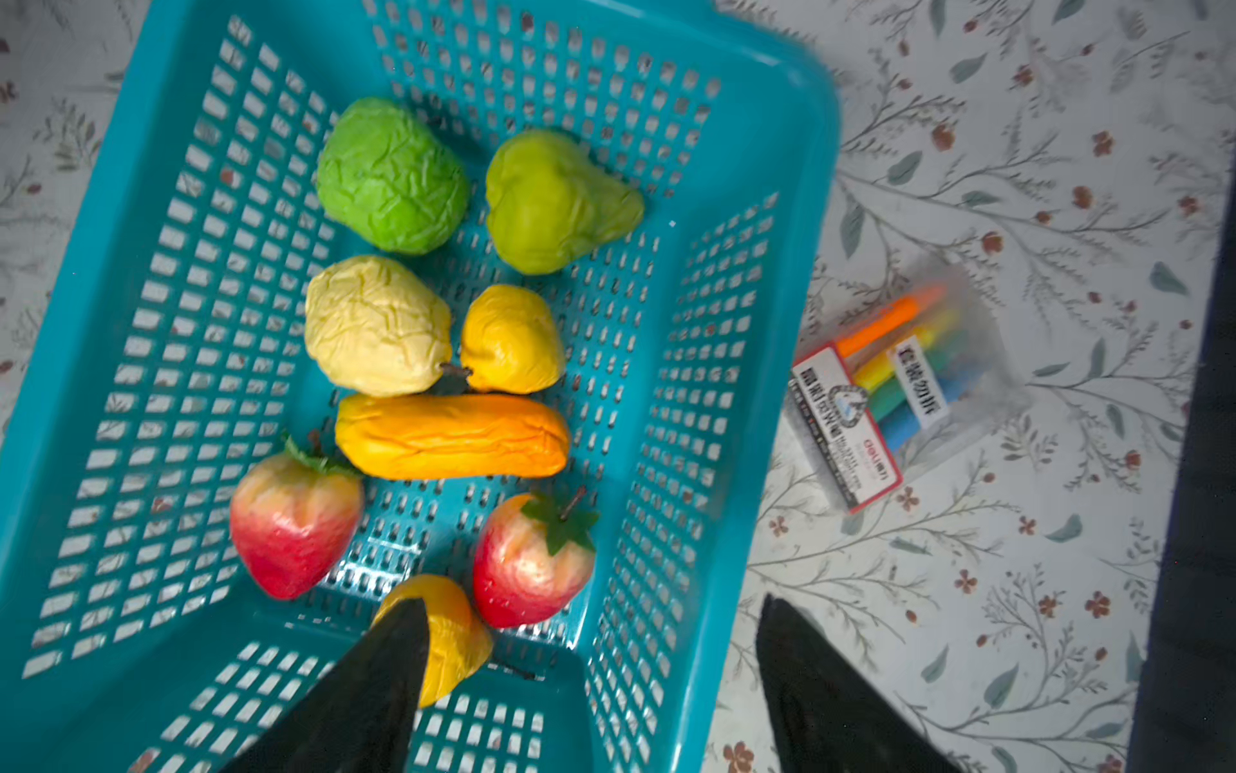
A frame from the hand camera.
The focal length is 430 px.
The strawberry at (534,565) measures 62 millimetres across.
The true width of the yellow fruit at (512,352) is 51 millimetres.
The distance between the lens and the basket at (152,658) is 199 millimetres.
